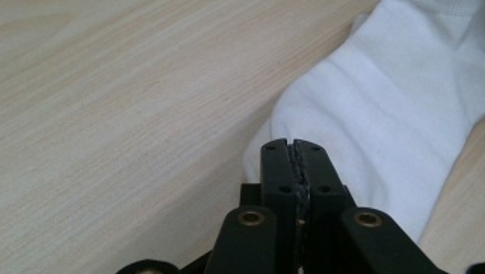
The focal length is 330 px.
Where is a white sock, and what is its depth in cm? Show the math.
Pixel: (389, 103)
Edge pixels: (331, 56), (463, 143)
Span in the image = √((463 − 331)² + (143 − 56)²) = 158 px
True span ≈ 8.3 cm
Depth = focal length × true span ÷ span in the image = 330 × 8.3 ÷ 158 = 17.3 cm
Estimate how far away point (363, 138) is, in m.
0.151
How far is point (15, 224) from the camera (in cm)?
12.3
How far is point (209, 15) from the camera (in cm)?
18.5
